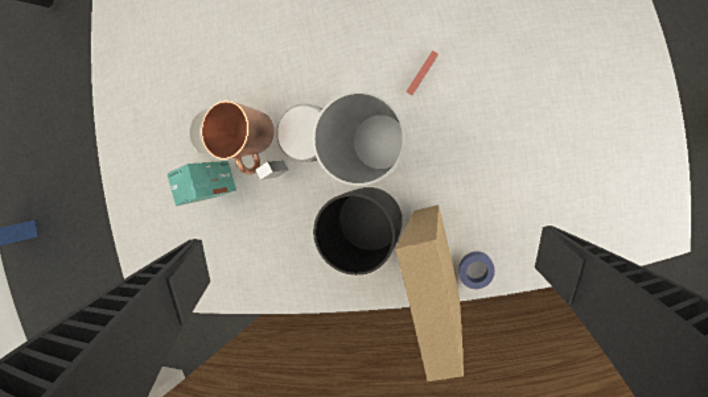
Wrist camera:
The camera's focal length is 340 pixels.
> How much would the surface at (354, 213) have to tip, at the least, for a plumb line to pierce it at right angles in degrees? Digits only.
0
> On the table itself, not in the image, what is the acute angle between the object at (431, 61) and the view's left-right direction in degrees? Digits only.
57
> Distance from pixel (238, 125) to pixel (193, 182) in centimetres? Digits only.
12.9
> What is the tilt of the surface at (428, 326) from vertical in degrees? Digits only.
90
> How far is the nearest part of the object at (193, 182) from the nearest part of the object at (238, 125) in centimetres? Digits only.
3.0
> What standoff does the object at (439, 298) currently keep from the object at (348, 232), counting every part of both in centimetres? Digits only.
1.6
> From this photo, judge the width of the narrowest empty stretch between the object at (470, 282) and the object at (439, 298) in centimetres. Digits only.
0.7
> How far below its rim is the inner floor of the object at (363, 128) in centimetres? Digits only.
13.5
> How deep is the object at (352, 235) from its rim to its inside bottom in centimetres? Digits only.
9.4
